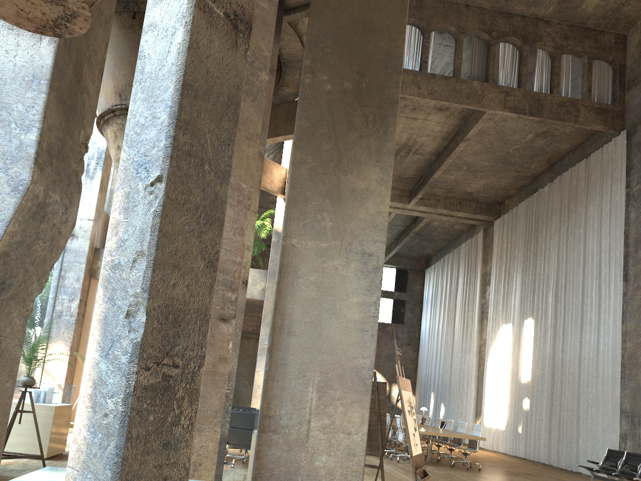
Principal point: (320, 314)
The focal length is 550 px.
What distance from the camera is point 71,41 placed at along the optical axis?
18.9 feet

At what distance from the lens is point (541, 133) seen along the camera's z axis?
15.8 meters

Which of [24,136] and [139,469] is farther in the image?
[24,136]

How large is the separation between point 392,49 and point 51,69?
11.7 feet

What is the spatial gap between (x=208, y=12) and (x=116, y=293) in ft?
3.72

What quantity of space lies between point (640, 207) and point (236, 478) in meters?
11.5

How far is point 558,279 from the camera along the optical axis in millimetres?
16160

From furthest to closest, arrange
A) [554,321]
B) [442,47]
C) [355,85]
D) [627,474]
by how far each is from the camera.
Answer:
[442,47]
[554,321]
[627,474]
[355,85]

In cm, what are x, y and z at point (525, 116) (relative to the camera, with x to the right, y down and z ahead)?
(518, -502, 1391)

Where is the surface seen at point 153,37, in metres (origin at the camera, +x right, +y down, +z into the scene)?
(-0.66, -1.09, 2.17)

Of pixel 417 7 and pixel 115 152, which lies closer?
pixel 115 152

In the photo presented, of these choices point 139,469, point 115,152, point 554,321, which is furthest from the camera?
point 554,321

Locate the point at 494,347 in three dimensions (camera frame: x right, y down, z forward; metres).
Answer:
(6.28, 1.17, 19.82)

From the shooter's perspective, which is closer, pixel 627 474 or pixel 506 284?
pixel 627 474

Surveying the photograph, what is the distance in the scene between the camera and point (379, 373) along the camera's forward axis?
1165 inches

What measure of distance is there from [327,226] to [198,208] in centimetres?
375

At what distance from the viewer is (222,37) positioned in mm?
2171

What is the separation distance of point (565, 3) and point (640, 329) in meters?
8.26

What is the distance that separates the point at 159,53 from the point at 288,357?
3.70 m

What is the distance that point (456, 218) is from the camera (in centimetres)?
2194

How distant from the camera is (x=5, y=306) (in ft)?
18.8

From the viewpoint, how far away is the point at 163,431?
1.94 meters

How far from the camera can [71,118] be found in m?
6.01
